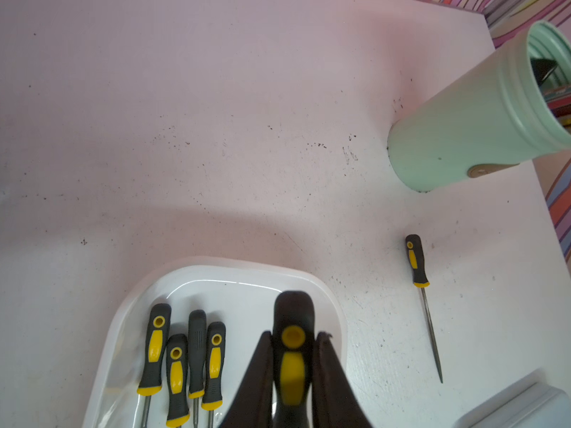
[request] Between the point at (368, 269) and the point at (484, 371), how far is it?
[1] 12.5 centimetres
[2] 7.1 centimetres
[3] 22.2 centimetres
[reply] [3]
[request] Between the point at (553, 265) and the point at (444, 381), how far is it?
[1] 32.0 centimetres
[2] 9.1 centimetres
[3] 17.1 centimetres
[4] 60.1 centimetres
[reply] [1]
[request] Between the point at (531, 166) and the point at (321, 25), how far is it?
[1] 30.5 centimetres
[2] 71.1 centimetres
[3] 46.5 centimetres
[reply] [3]
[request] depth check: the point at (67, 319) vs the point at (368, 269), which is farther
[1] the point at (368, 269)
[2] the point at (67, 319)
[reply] [1]
